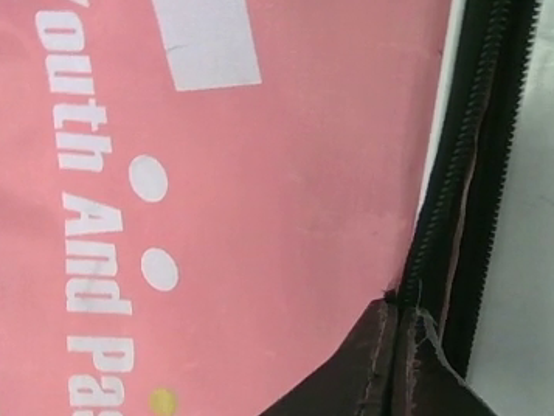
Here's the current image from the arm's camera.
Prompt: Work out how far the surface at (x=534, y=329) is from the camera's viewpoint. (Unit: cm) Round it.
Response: About 15 cm.

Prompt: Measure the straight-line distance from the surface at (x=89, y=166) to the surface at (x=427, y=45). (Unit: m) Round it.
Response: About 0.10 m.

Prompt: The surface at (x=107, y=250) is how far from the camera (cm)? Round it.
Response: About 20 cm.

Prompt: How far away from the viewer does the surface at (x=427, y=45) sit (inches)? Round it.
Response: About 6 in.

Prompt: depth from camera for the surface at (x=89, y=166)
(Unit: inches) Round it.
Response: About 8 in.

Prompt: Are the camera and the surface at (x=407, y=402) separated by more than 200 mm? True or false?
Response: False.

